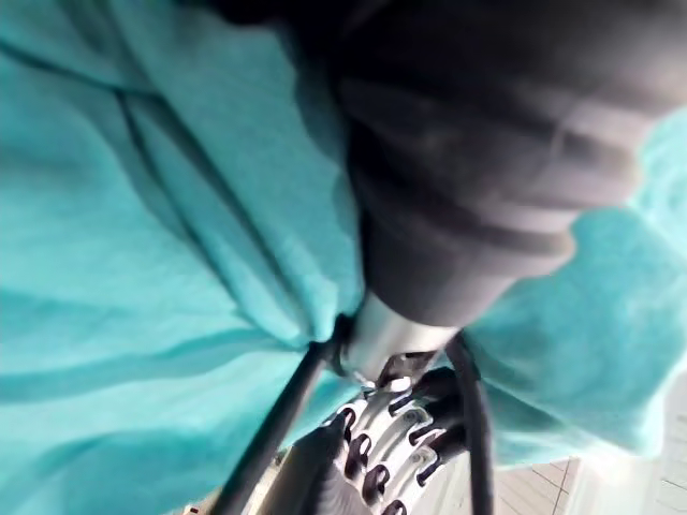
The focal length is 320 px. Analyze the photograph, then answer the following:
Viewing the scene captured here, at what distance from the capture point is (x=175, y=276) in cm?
7.0

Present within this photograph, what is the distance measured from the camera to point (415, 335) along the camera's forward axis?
0.079 meters

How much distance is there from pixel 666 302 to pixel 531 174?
72 millimetres

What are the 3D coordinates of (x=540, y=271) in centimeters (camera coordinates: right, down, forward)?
(3.7, 0.1, 6.4)

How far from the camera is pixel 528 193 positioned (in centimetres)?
5.4

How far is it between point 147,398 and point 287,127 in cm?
7.5

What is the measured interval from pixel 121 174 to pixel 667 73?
8.7 centimetres

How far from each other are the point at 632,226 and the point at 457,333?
5.4 centimetres

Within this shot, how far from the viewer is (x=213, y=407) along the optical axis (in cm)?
9.1

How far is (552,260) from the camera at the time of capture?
0.062 metres

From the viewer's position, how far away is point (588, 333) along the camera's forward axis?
0.298 feet

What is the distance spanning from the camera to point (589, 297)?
89mm

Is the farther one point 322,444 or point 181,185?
point 322,444

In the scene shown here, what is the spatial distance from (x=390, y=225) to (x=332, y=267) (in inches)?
0.78

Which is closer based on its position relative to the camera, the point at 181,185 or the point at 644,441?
the point at 181,185

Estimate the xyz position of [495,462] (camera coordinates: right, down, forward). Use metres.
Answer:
(0.050, 0.069, 0.114)

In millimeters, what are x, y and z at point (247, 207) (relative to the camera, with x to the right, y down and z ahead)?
(-22, -12, 68)

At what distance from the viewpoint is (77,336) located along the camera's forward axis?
6.8 cm

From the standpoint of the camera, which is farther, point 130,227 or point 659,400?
point 659,400

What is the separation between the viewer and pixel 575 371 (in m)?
0.096
